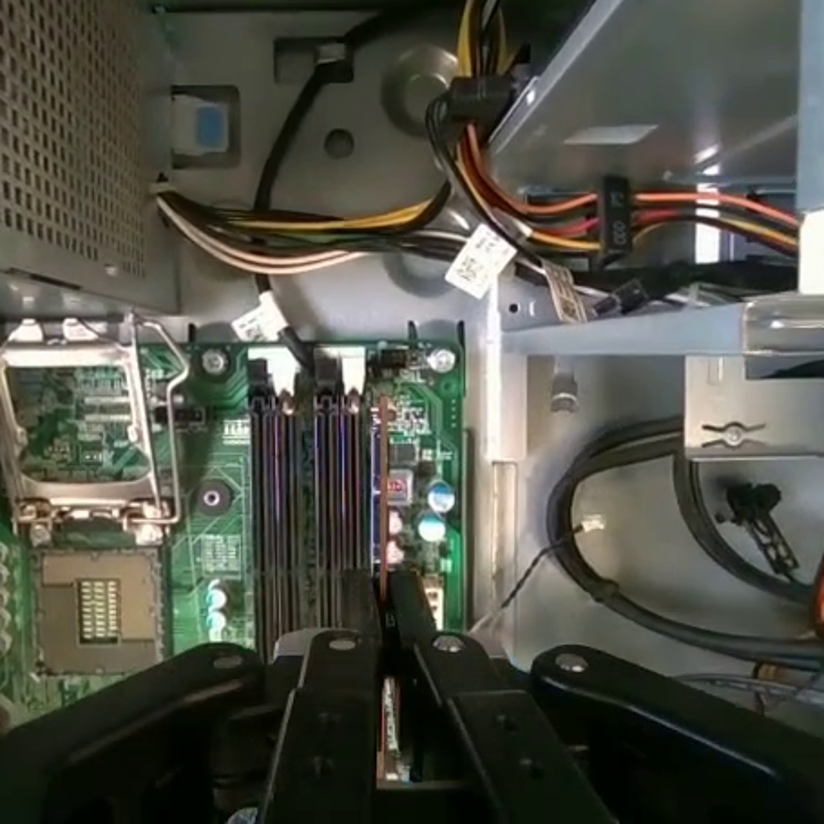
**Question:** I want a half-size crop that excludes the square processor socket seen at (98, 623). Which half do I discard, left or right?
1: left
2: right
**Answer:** 1

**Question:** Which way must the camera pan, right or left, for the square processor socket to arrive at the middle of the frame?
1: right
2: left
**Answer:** 2

